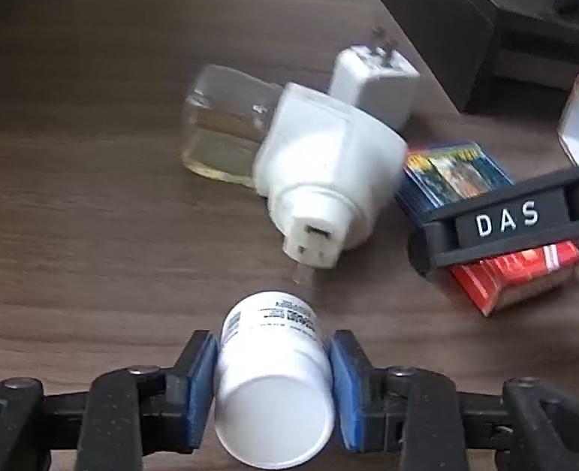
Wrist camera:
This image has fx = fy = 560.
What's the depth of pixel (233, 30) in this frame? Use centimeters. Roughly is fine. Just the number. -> 37
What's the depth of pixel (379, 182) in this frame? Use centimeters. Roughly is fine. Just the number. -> 22
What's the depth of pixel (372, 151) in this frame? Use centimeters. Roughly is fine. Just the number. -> 22
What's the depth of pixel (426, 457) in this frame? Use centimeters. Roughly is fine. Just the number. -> 7
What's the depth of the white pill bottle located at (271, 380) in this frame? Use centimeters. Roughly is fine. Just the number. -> 12
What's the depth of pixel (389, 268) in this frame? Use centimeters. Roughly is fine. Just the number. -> 23
